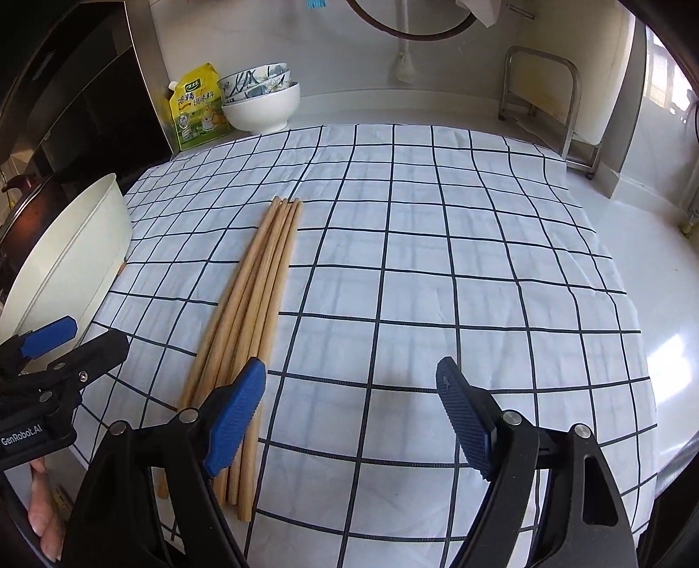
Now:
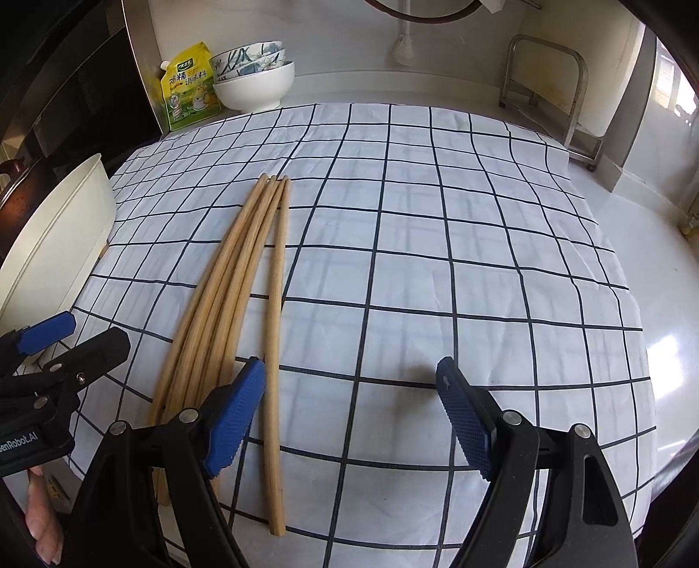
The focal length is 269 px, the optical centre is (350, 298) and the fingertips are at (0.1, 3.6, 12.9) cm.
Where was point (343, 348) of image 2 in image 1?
[355, 358]
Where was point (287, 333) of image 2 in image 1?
[304, 345]
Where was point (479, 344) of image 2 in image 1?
[480, 352]
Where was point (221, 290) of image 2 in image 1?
[242, 307]
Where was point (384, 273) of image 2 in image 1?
[392, 290]
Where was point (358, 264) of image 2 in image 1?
[367, 282]
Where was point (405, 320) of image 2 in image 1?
[412, 332]
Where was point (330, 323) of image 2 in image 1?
[344, 337]
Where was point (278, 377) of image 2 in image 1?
[297, 385]
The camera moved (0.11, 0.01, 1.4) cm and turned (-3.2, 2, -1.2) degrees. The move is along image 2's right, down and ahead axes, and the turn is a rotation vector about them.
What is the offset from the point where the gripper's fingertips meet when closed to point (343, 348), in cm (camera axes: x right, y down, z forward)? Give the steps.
Same point in image 1: (355, 358)
Lens distortion: small
With the camera's turn undone = (355, 358) rotated by (3.2, -2, 1.2) degrees = (345, 342)
Parallax in y = 342 - 348 = -6 px, too small to triangulate
Depth ~ 12.9 cm
Right of the camera = (x - centre x) * depth / focal length = (343 - 350) * 12.9 / 269 = -0.3 cm
Down from the camera = (y - centre y) * depth / focal length = (348 - 298) * 12.9 / 269 = 2.4 cm
Offset = (right, down, depth) - fingertips = (-0.3, 2.4, 12.9) - (0.1, 3.6, 12.9) = (-0.4, -1.2, 0.0) cm
Between the fingers? maybe
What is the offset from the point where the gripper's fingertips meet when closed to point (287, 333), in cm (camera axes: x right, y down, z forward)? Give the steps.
Same point in image 1: (304, 345)
Lens distortion: small
With the camera's turn undone = (304, 345) rotated by (3.2, -2, 1.2) degrees = (294, 329)
Parallax in x = 294 - 287 = 7 px, too small to triangulate
Depth ~ 13.5 cm
Right of the camera = (x - centre x) * depth / focal length = (287 - 350) * 13.5 / 269 = -3.2 cm
Down from the camera = (y - centre y) * depth / focal length = (333 - 298) * 13.5 / 269 = 1.8 cm
Offset = (right, down, depth) - fingertips = (-3.2, 1.8, 13.5) - (0.1, 3.6, 12.9) = (-3.3, -1.8, 0.6) cm
Between the fingers? maybe
